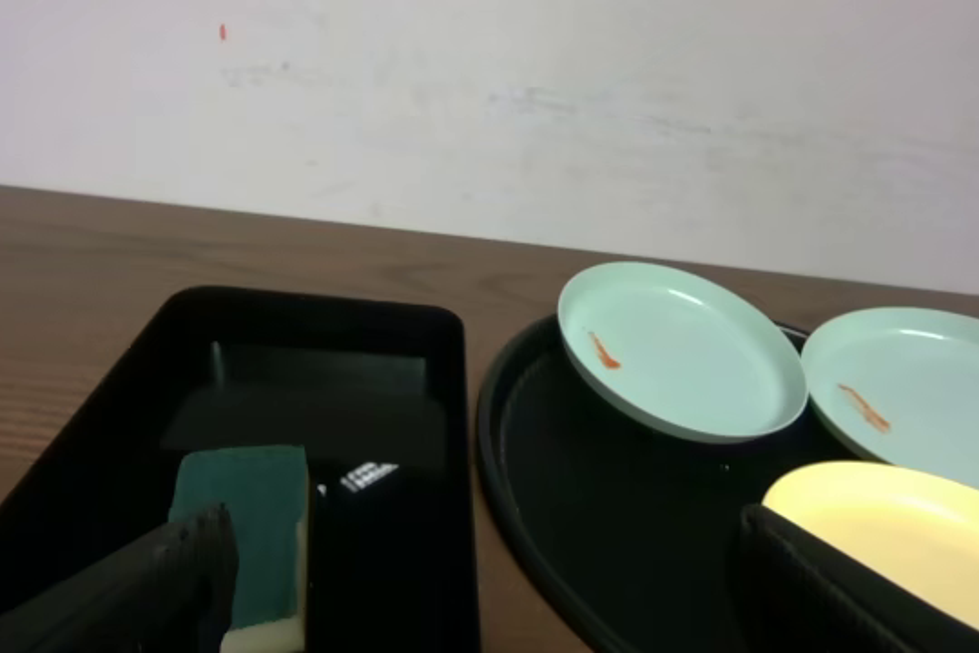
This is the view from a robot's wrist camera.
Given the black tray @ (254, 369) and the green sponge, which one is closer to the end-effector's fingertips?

green sponge

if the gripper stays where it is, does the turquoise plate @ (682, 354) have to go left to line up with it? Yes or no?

Yes

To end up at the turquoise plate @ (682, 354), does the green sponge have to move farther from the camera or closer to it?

farther

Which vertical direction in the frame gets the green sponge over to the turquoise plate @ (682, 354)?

up

